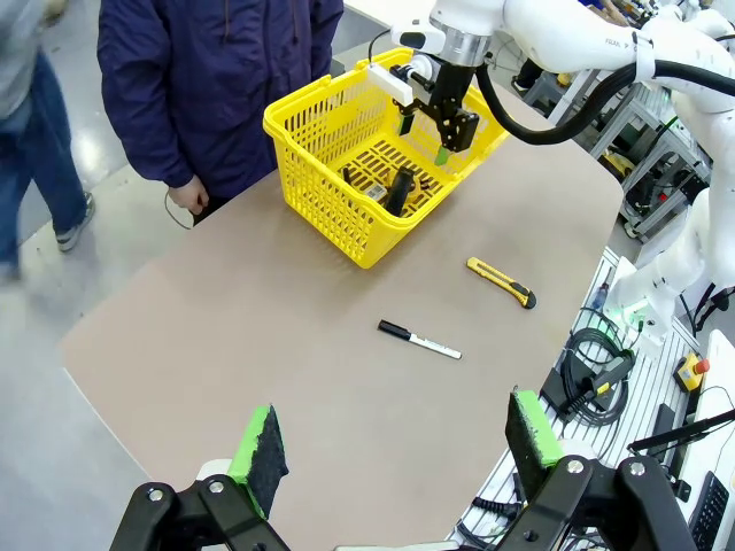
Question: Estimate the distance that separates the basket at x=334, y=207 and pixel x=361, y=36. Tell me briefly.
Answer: approx 251.8 cm

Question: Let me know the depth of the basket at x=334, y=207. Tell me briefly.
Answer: Depth: 56.5 cm.

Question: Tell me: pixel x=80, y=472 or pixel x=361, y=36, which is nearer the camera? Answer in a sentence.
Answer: Pretty sure it's pixel x=80, y=472.

